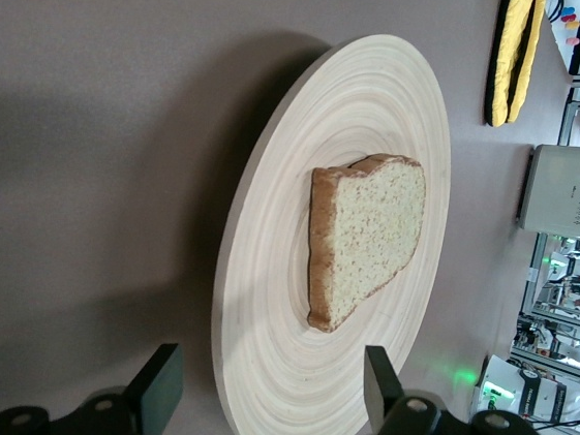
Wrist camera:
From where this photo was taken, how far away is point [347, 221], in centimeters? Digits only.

27.3

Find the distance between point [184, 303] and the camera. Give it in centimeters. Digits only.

21.9

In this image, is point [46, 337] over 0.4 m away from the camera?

No

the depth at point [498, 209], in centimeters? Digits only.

89.5

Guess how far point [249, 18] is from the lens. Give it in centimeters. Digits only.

21.9

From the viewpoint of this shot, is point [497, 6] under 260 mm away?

No

